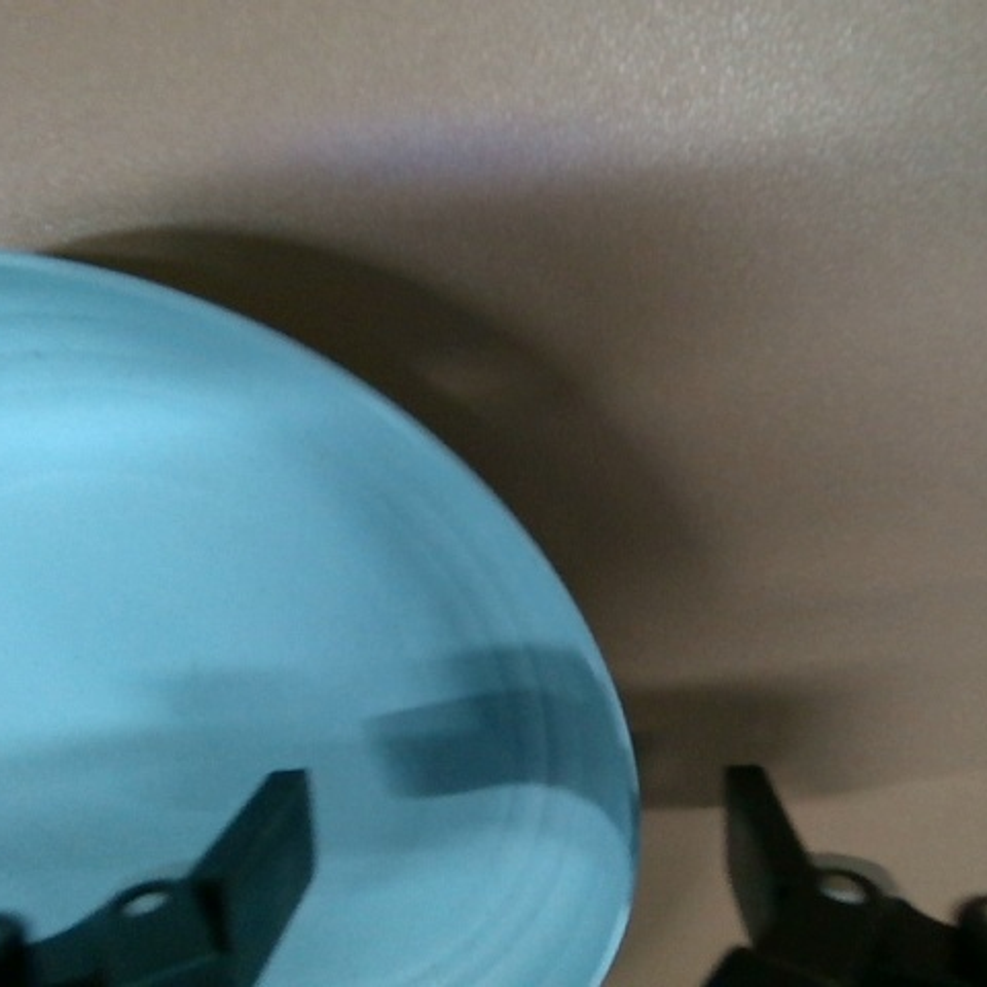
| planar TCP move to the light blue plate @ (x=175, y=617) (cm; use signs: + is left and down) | [+7, -4] |
